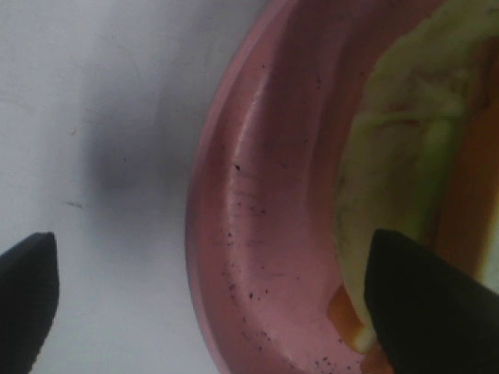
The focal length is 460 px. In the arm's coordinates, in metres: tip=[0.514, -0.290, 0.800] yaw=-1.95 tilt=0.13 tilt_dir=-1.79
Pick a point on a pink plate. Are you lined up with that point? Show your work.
Pink plate: at (259, 218)
Spot straight below the gripper: (196, 196)
Gap right in the image ≈ 0.023 m
Gap up in the image ≈ -0.009 m
Image right, in the arm's axes = (cos(yaw), sin(yaw)) = (cos(-1.95), sin(-1.95)) = (-0.370, -0.929)
Image up, in the arm's axes = (-sin(yaw), cos(yaw)) = (0.929, -0.370)
Move = gap right × image right + gap up × image up = 0.023 × (-0.370, -0.929) + (-0.009) × (0.929, -0.370) = (-0.017, -0.018) m
New position = tip + move = (0.514, -0.290) + (-0.017, -0.018) = (0.497, -0.308) m
Distance to move = √((-0.017)² + (-0.018)²) = 0.025 m
Lined up (within 0.02 m)? 0.025 ≥ 0.02, so no
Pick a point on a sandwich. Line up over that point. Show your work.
Sandwich: at (406, 144)
Spot straight below the gripper: (196, 196)
Gap right in the image ≈ 0.060 m
Gap up in the image ≈ 0.025 m
Image right, in the arm's axes = (cos(yaw), sin(yaw)) = (cos(-1.95), sin(-1.95)) = (-0.370, -0.929)
Image up, in the arm's axes = (-sin(yaw), cos(yaw)) = (0.929, -0.370)
Move = gap right × image right + gap up × image up = 0.060 × (-0.370, -0.929) + 0.025 × (0.929, -0.370) = (0.001, -0.065) m
New position = tip + move = (0.514, -0.290) + (0.001, -0.065) = (0.515, -0.355) m
Distance to move = √(0.001² + (-0.065)²) = 0.065 m
Already lined up (within 0.02 m)? 0.065 ≥ 0.02, so no
